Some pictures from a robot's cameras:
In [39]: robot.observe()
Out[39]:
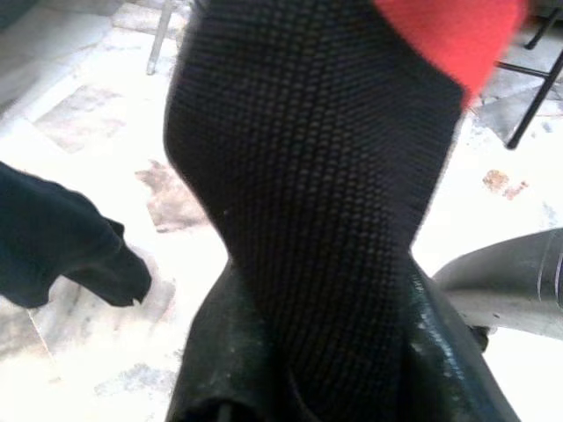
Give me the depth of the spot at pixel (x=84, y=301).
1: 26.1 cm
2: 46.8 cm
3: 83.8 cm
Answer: 3
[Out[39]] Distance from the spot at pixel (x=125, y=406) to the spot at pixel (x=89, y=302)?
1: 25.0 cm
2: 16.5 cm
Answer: 1
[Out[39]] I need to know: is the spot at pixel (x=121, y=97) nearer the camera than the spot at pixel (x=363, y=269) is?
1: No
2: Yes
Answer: 1
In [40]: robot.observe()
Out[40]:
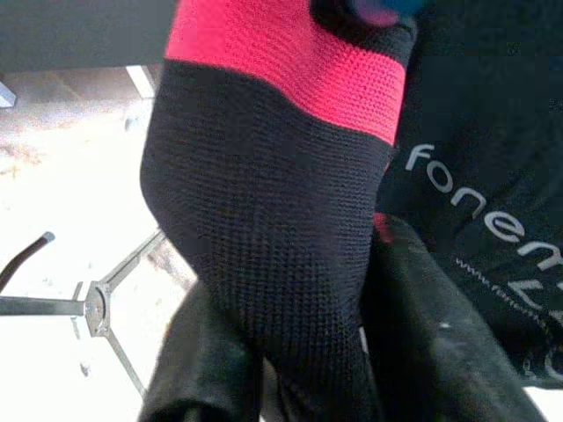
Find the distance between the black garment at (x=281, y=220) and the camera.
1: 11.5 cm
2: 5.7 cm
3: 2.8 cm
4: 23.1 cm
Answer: 2
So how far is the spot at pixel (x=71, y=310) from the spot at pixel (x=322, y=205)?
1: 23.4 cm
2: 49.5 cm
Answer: 2
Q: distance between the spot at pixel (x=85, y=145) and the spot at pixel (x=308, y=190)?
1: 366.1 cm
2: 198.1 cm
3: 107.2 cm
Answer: 3
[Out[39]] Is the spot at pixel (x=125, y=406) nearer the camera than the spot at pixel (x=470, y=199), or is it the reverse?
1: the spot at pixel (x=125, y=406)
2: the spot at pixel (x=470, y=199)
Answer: 1
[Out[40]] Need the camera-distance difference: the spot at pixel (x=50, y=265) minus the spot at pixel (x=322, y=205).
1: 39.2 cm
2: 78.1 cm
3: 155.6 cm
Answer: 2
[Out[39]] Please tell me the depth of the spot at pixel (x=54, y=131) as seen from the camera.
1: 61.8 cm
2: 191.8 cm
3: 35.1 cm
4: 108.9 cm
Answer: 4
